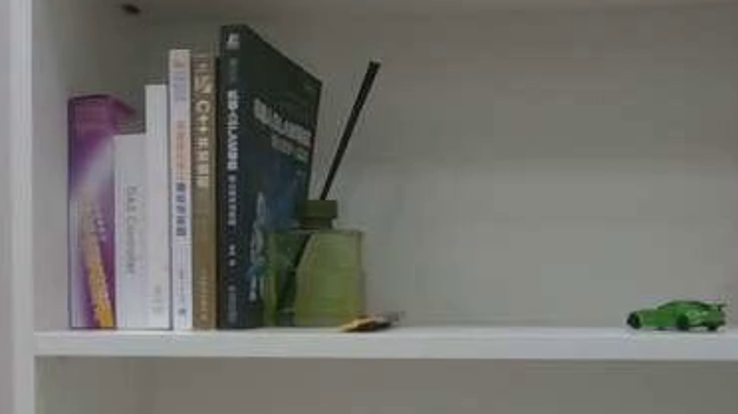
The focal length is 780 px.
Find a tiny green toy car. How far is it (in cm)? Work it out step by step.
Position in the image: (683, 315)
Edge pixels: (629, 315), (725, 315)
Apparent span = 725 - 629 = 96 px
True span ~ 7.4 cm
Distance from the camera = focal length * true span / apparent span = 780 * 7.4 / 96 = 60.1 cm
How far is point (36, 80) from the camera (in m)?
0.630
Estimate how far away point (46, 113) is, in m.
0.648
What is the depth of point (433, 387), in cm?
82.8
